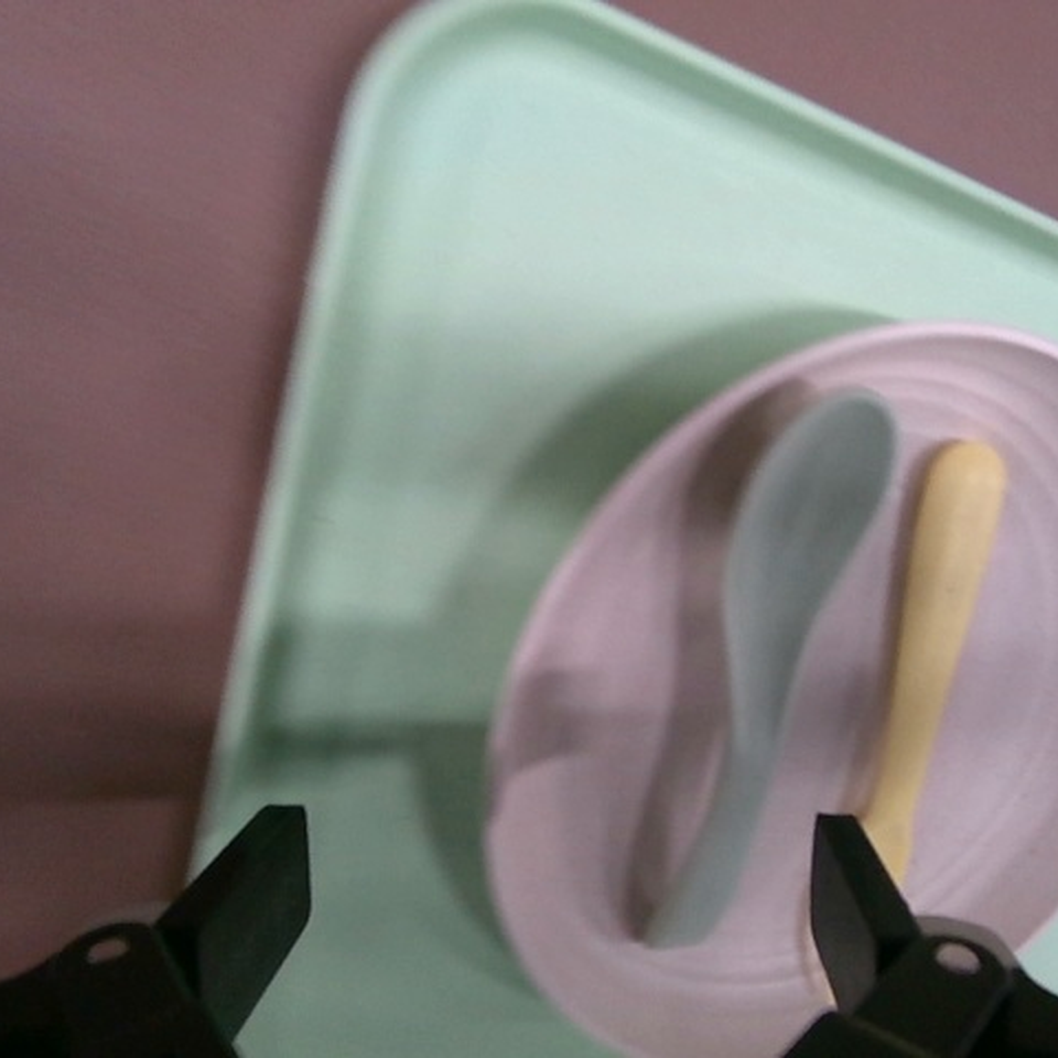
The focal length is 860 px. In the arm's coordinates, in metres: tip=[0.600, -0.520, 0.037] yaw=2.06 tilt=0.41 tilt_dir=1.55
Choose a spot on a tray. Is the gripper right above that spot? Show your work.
Tray: pixel (587, 221)
Going straight down, the gripper lands at: (524, 789)
Error right in the picture: about 0.021 m
Error up in the picture: about 0.119 m
Picture right, in the arm's axes = (cos(yaw), sin(yaw)) = (cos(2.06), sin(2.06)) = (-0.470, 0.883)
Picture up, in the arm's axes = (-sin(yaw), cos(yaw)) = (-0.883, -0.470)
Move = error right * picture right + error up * picture up = 0.021 * (-0.470, 0.883) + 0.119 * (-0.883, -0.470) = (-0.115, -0.037) m
Goal = tip + move = (0.600, -0.520) + (-0.115, -0.037) = (0.485, -0.557) m
Distance to move = sqrt((-0.115)^2 + (-0.037)^2) = 0.121 m
Lined up (within 0.02 m)? 0.121 >= 0.02, so no
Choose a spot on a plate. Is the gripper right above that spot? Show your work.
Plate: pixel (611, 717)
Going straight down, the gripper lands at: (524, 789)
Error right in the picture: about 0.022 m
Error up in the picture: about 0.012 m
Picture right, in the arm's axes = (cos(yaw), sin(yaw)) = (cos(2.06), sin(2.06)) = (-0.470, 0.883)
Picture up, in the arm's axes = (-sin(yaw), cos(yaw)) = (-0.883, -0.470)
Move = error right * picture right + error up * picture up = 0.022 * (-0.470, 0.883) + 0.012 * (-0.883, -0.470) = (-0.021, 0.014) m
Goal = tip + move = (0.600, -0.520) + (-0.021, 0.014) = (0.579, -0.506) m
Distance to move = sqrt((-0.021)^2 + 0.014^2) = 0.025 m
Lined up (within 0.02 m)? 0.025 >= 0.02, so no
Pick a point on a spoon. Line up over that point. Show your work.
Spoon: pixel (816, 490)
Going straight down, the gripper lands at: (524, 789)
Error right in the picture: about 0.063 m
Error up in the picture: about 0.064 m
Picture right, in the arm's axes = (cos(yaw), sin(yaw)) = (cos(2.06), sin(2.06)) = (-0.470, 0.883)
Picture up, in the arm's axes = (-sin(yaw), cos(yaw)) = (-0.883, -0.470)
Move = error right * picture right + error up * picture up = 0.063 * (-0.470, 0.883) + 0.064 * (-0.883, -0.470) = (-0.086, 0.026) m
Goal = tip + move = (0.600, -0.520) + (-0.086, 0.026) = (0.514, -0.494) m
Distance to move = sqrt((-0.086)^2 + 0.026^2) = 0.090 m
Lined up before the move (within 0.02 m)? 0.090 >= 0.02, so no
